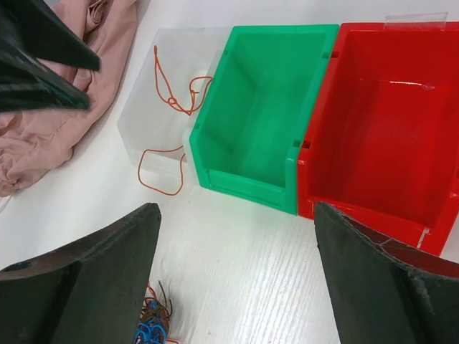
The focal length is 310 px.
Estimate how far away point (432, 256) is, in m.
0.08
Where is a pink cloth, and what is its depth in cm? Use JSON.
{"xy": [23, 146], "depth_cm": 53.0}
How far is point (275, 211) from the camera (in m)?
0.34
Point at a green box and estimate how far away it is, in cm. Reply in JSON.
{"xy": [255, 114], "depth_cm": 39.0}
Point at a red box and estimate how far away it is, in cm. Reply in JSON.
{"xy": [386, 168], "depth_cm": 30.5}
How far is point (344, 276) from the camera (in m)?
0.11
